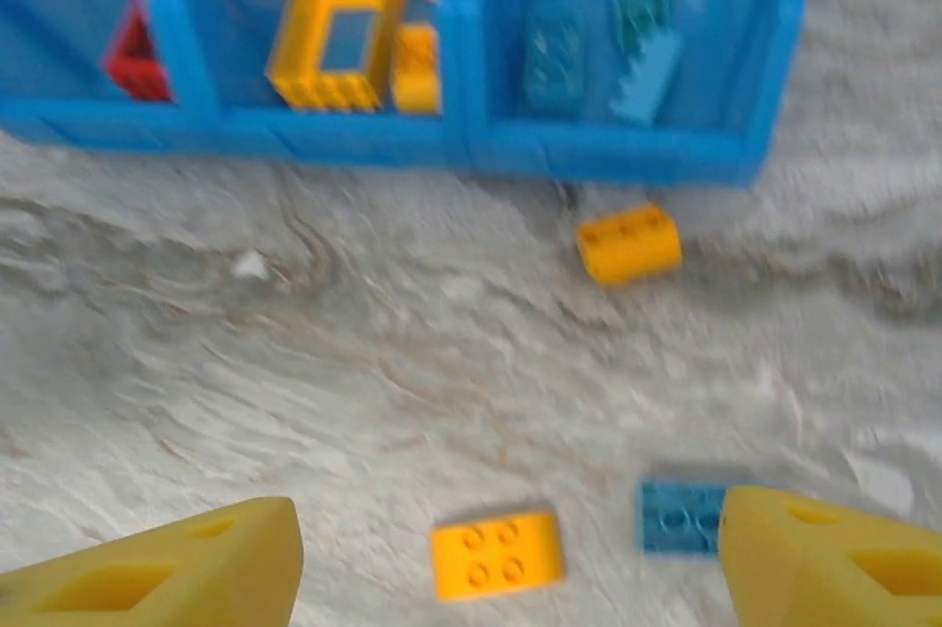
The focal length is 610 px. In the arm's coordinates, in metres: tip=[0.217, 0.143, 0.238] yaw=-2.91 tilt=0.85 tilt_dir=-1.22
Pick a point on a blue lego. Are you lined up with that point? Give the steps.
Blue lego: pixel (679, 512)
Spot straight below the gripper: (571, 536)
Gap right in the picture ≈ 0.051 m
Gap up in the picture ≈ 0.010 m
Picture right, in the arm's axes = (cos(yaw), sin(yaw)) = (cos(-2.91), sin(-2.91)) = (-0.973, -0.230)
Picture up, in the arm's axes = (-sin(yaw), cos(yaw)) = (0.230, -0.973)
Move = gap right * picture right + gap up * picture up = 0.051 * (-0.973, -0.230) + 0.010 * (0.230, -0.973) = (-0.047, -0.021) m
Goal = tip + move = (0.217, 0.143) + (-0.047, -0.021) = (0.170, 0.122) m
Length of the move = sqrt((-0.047)^2 + (-0.021)^2) = 0.051 m
Lined up (within 0.02 m)? 0.051 >= 0.02, so no
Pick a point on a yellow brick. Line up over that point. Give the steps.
Yellow brick: pixel (509, 554)
Spot straight below the gripper: (571, 536)
Gap right in the picture ≈ -0.029 m
Gap up in the picture ≈ -0.008 m
Picture right, in the arm's axes = (cos(yaw), sin(yaw)) = (cos(-2.91), sin(-2.91)) = (-0.973, -0.230)
Picture up, in the arm's axes = (-sin(yaw), cos(yaw)) = (0.230, -0.973)
Move = gap right * picture right + gap up * picture up = -0.029 * (-0.973, -0.230) + (-0.008) * (0.230, -0.973) = (0.026, 0.014) m
Goal = tip + move = (0.217, 0.143) + (0.026, 0.014) = (0.243, 0.157) m
Length of the move = sqrt(0.026^2 + 0.014^2) = 0.030 m
Lined up already (within 0.02 m)? 0.030 >= 0.02, so no
